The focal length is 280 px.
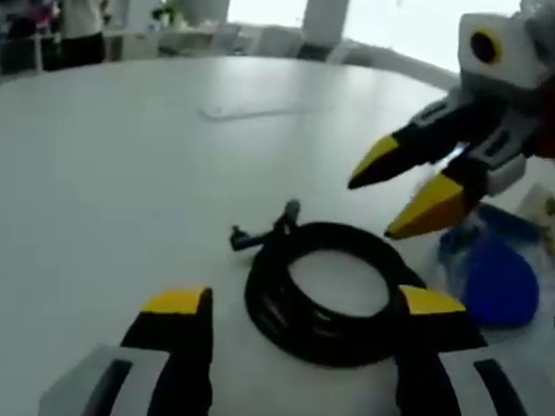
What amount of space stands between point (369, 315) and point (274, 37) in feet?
8.84

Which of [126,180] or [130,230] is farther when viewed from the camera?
[126,180]

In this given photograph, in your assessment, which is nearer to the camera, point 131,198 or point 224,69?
point 131,198

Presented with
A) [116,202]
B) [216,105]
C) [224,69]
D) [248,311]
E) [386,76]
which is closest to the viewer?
[248,311]

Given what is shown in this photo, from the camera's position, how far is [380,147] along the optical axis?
18.7 cm

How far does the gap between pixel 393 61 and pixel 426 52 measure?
363 millimetres

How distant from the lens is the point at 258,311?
0.452 ft

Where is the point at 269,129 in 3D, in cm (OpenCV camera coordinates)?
(-1.1, -10.5, 36.1)

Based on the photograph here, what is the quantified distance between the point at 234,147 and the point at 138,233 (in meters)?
0.16

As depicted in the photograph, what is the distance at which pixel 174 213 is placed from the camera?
0.20m

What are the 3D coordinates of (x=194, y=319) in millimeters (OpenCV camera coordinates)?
(-27, 36, 81)

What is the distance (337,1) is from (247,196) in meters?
3.15

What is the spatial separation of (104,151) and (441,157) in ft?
1.05

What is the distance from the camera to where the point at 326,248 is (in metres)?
0.19

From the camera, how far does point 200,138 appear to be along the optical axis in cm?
30.9

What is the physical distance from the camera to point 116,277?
142mm

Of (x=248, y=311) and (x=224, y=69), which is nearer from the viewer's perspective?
(x=248, y=311)

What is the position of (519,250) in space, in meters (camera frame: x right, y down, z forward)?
(0.237, 0.052, 0.195)

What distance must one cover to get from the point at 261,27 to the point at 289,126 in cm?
244.0

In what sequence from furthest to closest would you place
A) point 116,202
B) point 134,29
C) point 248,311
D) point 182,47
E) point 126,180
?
point 182,47 → point 134,29 → point 126,180 → point 116,202 → point 248,311

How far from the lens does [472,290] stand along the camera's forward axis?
0.16 m

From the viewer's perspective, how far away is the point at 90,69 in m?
0.58

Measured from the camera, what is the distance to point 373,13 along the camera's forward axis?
2.18 m
